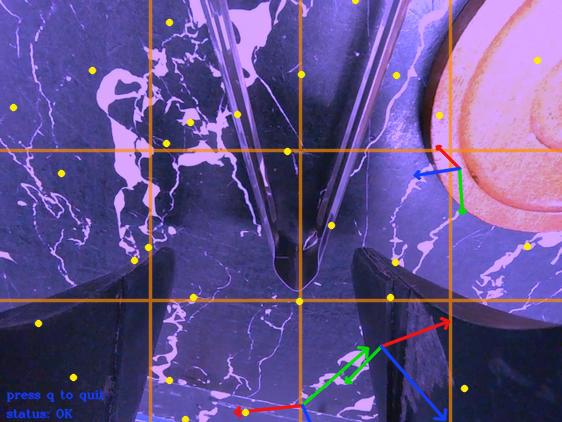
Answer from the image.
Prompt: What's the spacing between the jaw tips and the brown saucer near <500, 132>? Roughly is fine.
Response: 10cm

